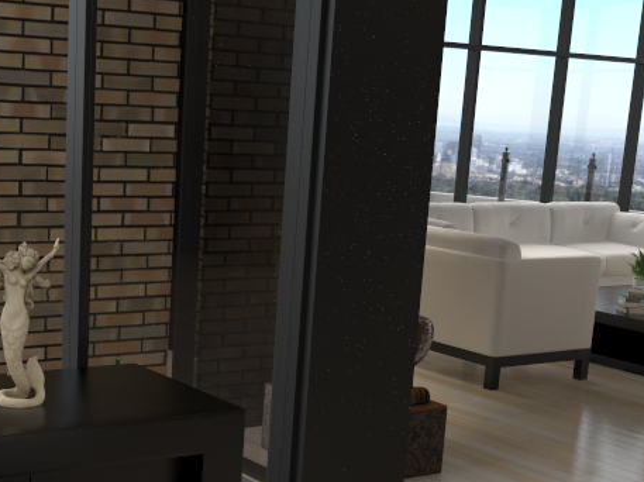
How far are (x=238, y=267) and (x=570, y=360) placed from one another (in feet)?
12.6

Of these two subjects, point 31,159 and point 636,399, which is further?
point 636,399

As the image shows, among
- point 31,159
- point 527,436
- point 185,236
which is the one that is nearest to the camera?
point 31,159

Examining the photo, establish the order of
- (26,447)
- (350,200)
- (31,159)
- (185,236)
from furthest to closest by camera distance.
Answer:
(350,200), (185,236), (31,159), (26,447)

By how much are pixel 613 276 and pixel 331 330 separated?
613 cm

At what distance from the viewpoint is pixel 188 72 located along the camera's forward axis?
4.01m

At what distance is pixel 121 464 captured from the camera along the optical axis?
321cm

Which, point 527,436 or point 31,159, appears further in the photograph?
point 527,436

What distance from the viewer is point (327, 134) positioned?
13.9ft

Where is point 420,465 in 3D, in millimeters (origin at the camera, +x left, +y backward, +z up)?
(-429, -5369, -970)

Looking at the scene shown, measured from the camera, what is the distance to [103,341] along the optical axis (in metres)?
3.93

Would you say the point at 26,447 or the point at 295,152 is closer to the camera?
the point at 26,447

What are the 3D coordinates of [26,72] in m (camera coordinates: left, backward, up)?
(0.87, -3.67, 0.49)

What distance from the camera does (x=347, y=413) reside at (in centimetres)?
446

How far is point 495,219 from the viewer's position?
32.9ft

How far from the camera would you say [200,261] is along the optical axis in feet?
13.5

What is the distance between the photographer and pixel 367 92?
4.32 m

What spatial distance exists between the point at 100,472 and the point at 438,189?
7175 mm

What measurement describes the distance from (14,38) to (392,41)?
4.38 ft

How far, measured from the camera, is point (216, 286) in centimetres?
417

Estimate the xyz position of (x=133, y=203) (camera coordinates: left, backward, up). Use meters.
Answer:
(0.60, -3.94, 0.12)

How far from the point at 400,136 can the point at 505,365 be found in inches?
122

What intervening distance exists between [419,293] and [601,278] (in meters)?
5.69
